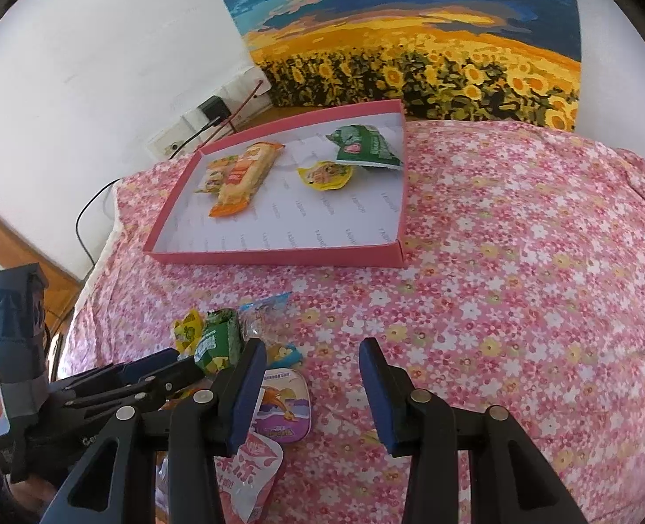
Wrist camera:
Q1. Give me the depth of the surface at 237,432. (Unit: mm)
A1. 66 mm

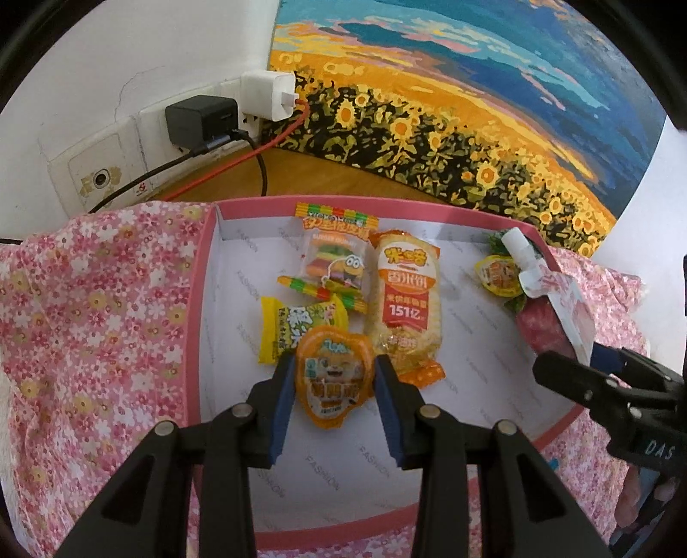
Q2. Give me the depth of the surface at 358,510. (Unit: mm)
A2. 96 mm

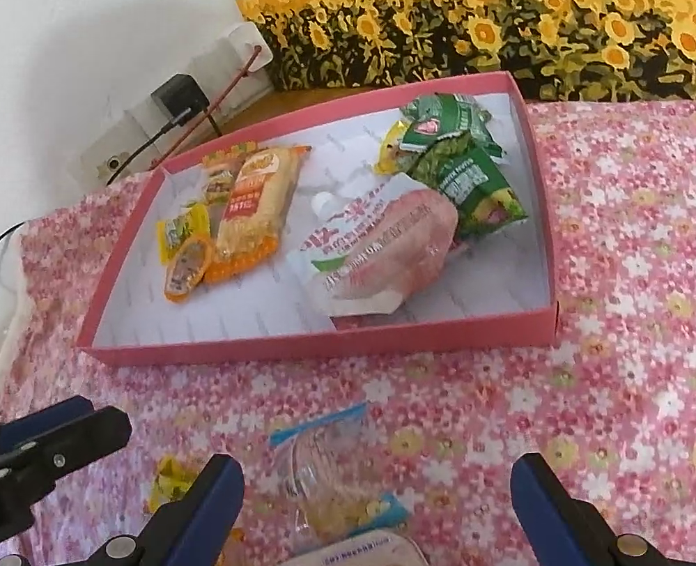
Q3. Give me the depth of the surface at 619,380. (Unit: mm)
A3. 141 mm

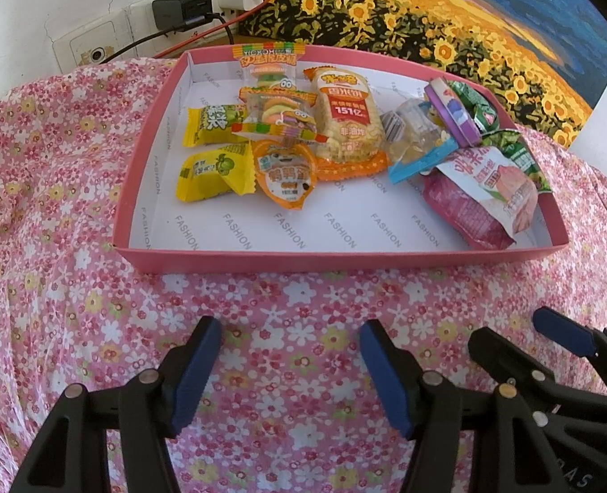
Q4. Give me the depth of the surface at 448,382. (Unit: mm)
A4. 68 mm

